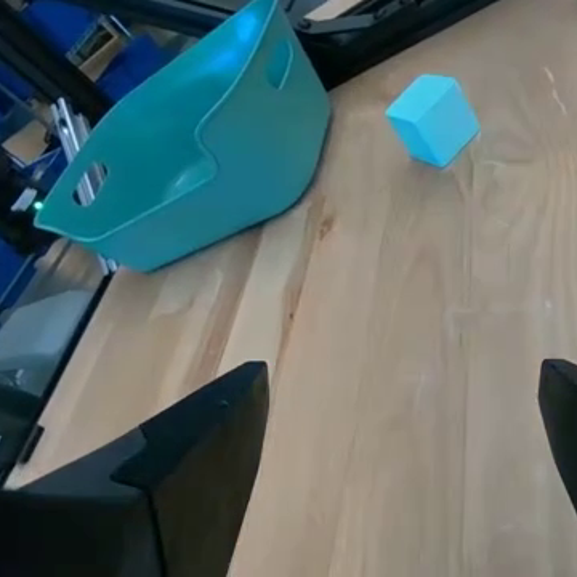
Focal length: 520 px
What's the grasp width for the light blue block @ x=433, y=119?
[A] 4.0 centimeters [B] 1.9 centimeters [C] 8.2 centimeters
A
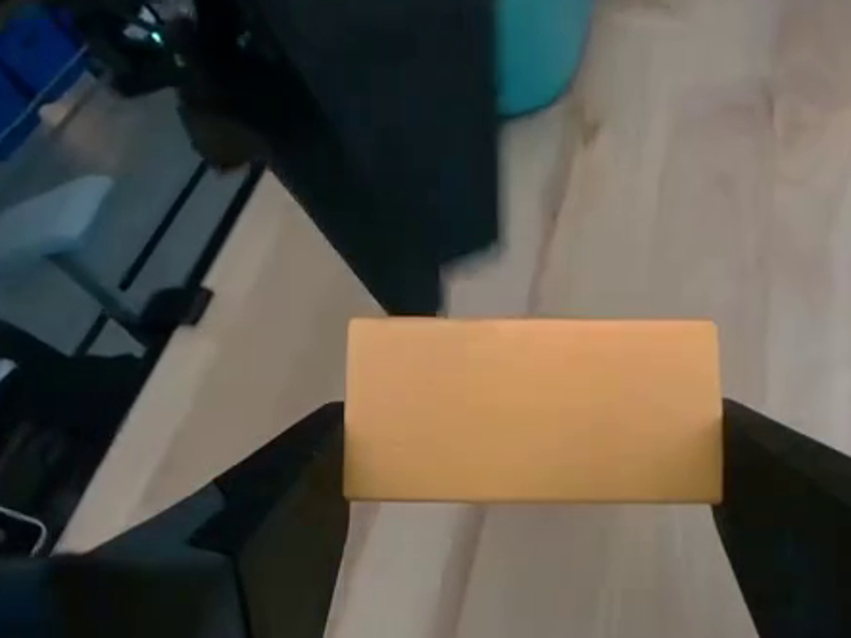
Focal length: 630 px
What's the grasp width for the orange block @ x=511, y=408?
2.8 centimeters.
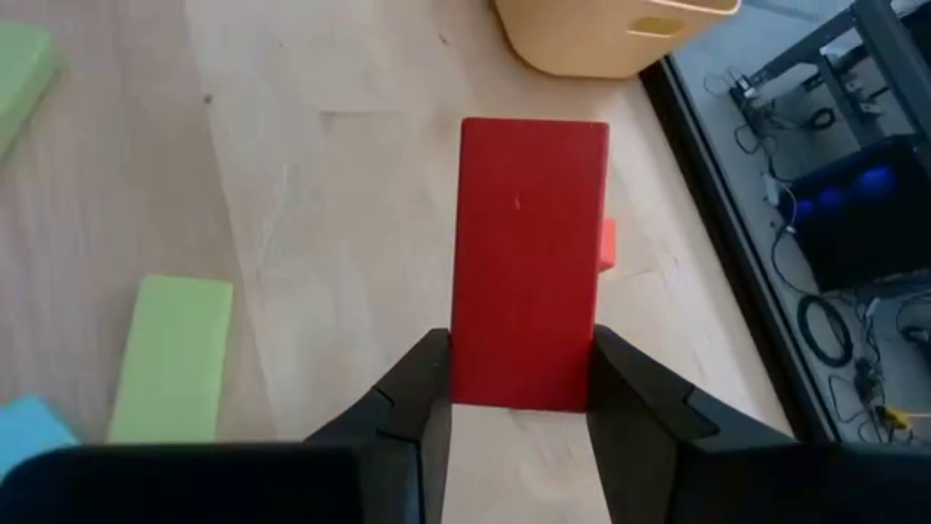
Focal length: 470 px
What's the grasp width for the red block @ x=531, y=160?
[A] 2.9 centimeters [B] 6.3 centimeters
A
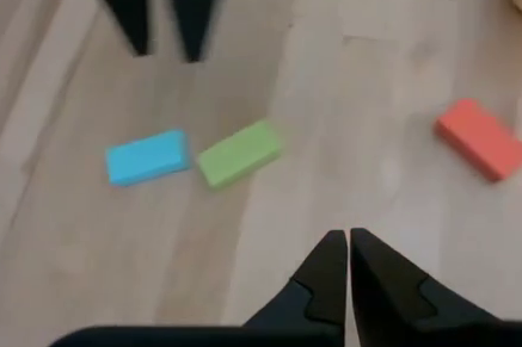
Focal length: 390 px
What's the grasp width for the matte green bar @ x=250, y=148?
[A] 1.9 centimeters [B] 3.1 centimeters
B
